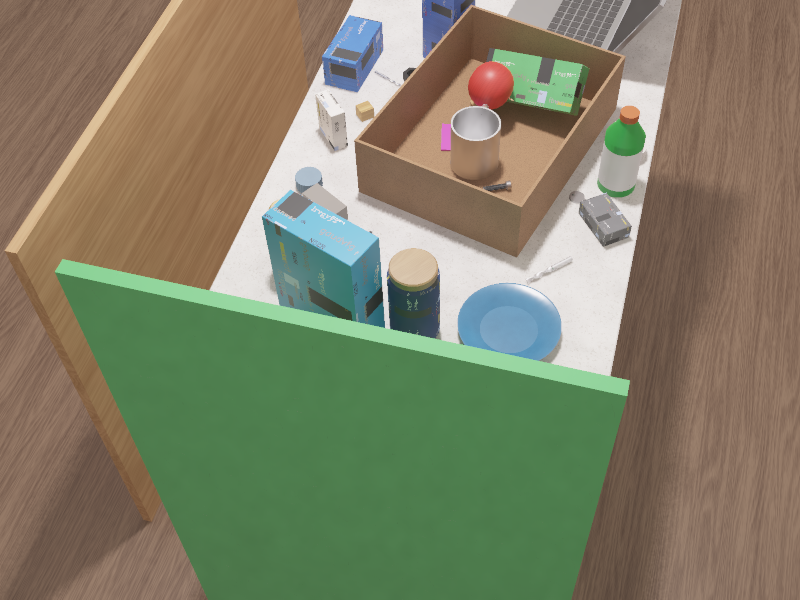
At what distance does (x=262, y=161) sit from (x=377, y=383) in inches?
53.20

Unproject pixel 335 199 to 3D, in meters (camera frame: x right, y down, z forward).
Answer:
(-0.107, -0.166, 1.705)

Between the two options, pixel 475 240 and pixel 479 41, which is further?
pixel 479 41

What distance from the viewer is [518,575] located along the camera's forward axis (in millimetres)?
1493

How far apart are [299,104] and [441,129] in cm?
85.8

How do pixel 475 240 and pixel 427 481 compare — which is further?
pixel 475 240

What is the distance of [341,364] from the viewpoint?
1.172 meters

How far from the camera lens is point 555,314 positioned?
156.7 cm

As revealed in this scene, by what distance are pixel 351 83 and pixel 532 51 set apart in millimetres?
334

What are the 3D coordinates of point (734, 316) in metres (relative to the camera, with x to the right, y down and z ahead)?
(0.811, 0.040, 2.502)

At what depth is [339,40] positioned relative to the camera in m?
1.899

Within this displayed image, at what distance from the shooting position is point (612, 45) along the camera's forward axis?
1.911 meters

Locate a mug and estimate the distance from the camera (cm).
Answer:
[472, 152], 170.7 cm

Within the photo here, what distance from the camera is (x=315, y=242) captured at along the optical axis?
138.6 cm

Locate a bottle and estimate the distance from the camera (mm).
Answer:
(621, 154), 1655 mm

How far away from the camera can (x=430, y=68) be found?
1807mm

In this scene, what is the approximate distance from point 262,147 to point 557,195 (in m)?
0.914

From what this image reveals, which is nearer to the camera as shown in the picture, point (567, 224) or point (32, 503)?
point (567, 224)

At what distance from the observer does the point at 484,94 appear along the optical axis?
1758 millimetres
